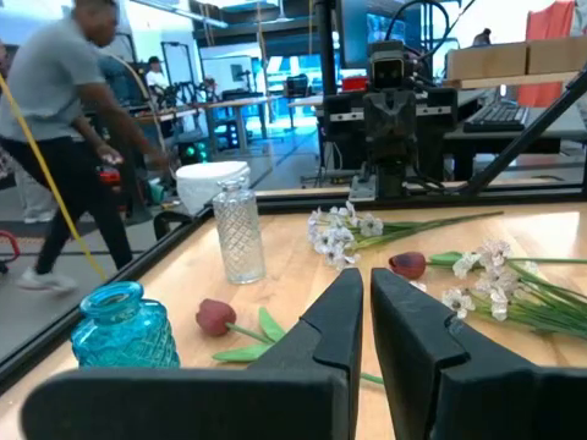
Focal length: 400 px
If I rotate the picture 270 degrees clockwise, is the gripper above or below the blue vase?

above

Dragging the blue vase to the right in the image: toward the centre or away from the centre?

toward the centre

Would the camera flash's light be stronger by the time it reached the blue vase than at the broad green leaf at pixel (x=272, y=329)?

yes

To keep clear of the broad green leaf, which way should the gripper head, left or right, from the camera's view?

right

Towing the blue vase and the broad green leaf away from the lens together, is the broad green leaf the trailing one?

no

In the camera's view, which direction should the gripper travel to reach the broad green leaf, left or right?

left

